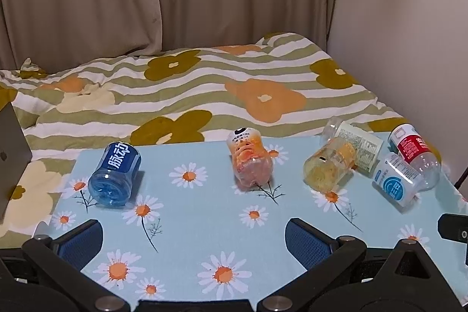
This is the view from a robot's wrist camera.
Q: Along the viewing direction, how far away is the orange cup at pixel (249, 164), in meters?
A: 0.403
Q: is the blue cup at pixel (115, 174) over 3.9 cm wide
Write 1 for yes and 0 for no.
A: 1
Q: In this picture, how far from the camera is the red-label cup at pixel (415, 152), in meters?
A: 0.387
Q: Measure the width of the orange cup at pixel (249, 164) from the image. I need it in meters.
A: 0.057
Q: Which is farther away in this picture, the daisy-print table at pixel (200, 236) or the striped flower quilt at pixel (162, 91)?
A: striped flower quilt
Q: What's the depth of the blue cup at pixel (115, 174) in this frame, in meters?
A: 0.393
